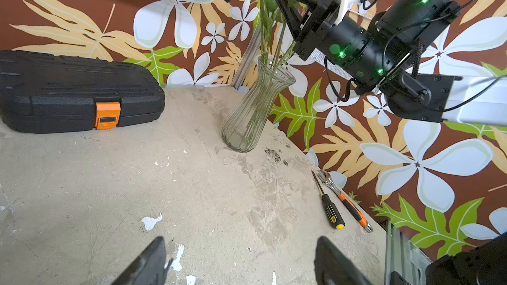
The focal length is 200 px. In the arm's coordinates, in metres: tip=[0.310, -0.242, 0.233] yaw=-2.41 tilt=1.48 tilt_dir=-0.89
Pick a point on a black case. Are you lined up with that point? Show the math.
Black case: pixel (46, 89)
Where the gripper would land, going straight down: below the picture
Offset right in the picture ≈ -0.257 m
Offset up in the picture ≈ 0.233 m
Picture right, in the arm's axes = (cos(yaw), sin(yaw)) = (cos(-2.41), sin(-2.41)) = (-0.744, -0.668)
Picture up, in the arm's axes = (-sin(yaw), cos(yaw)) = (0.668, -0.744)
Move = offset right × picture right + offset up × picture up = -0.257 × (-0.744, -0.668) + 0.233 × (0.668, -0.744) = (0.347, -0.002) m
New position = tip + move = (0.310, -0.242) + (0.347, -0.002) = (0.657, -0.244) m
Length of the move = √(0.347² + (-0.002)²) = 0.347 m
Lined up (within 0.02 m)? 0.347 ≥ 0.02, so no
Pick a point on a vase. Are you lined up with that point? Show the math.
Vase: pixel (243, 127)
Where the gripper would land, going straight down: below the picture
Offset right in the picture ≈ 0.076 m
Offset up in the picture ≈ 0.373 m
Picture right, in the arm's axes = (cos(yaw), sin(yaw)) = (cos(-2.41), sin(-2.41)) = (-0.744, -0.668)
Picture up, in the arm's axes = (-sin(yaw), cos(yaw)) = (0.668, -0.744)
Move = offset right × picture right + offset up × picture up = 0.076 × (-0.744, -0.668) + 0.373 × (0.668, -0.744) = (0.193, -0.328) m
New position = tip + move = (0.310, -0.242) + (0.193, -0.328) = (0.503, -0.570) m
Length of the move = √(0.193² + (-0.328)²) = 0.381 m
Lined up (within 0.02 m)? 0.381 ≥ 0.02, so no
